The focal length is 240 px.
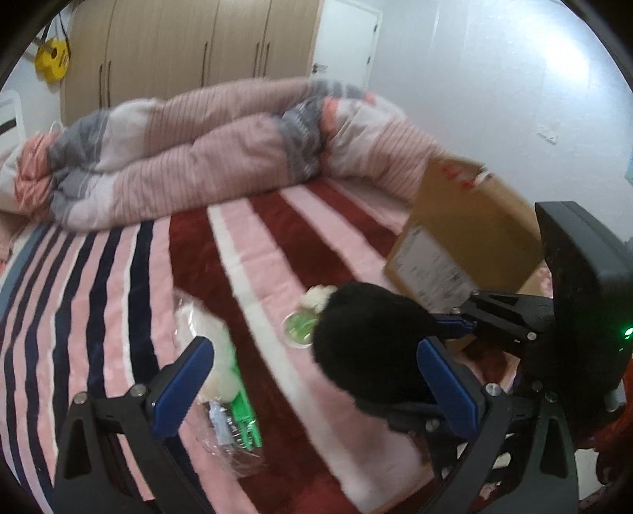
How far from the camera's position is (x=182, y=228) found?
0.36m

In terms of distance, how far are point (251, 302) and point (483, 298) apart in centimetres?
23.5

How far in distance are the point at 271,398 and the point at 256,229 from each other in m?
0.26

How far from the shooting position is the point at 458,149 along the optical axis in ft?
5.63

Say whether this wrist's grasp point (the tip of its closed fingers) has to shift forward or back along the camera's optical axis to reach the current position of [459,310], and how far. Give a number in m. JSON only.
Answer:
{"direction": "forward", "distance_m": 0.026}

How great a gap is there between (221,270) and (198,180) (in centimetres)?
21.4

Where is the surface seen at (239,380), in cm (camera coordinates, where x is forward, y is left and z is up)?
(18.4, 6.4, -9.6)

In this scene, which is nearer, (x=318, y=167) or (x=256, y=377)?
(x=256, y=377)

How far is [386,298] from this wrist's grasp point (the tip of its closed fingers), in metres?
0.05

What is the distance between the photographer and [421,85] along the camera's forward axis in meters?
1.74

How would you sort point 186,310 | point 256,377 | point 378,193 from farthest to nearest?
point 378,193, point 256,377, point 186,310

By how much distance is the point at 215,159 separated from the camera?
15.64 inches

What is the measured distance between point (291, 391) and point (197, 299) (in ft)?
0.50

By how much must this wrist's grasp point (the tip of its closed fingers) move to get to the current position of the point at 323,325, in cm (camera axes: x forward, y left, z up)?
(1.0, -0.5, 0.1)

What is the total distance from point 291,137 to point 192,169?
7.94 inches

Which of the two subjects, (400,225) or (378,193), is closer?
(400,225)

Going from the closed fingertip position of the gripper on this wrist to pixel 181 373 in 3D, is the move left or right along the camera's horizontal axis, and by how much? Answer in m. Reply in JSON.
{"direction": "left", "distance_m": 0.052}

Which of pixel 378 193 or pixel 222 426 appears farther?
pixel 378 193

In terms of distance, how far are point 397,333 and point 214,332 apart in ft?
0.49

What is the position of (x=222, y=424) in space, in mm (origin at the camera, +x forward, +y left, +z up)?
(149, 72, -121)

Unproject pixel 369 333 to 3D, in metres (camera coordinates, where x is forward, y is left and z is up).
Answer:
(0.122, -0.028, -0.034)

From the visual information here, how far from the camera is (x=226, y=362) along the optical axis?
0.599 ft

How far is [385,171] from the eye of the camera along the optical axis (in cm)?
44.7

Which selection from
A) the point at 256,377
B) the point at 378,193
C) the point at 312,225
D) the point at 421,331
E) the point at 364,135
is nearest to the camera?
the point at 421,331

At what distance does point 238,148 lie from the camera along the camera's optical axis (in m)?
0.41

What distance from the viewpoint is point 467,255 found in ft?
0.67

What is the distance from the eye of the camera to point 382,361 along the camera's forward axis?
12.2cm
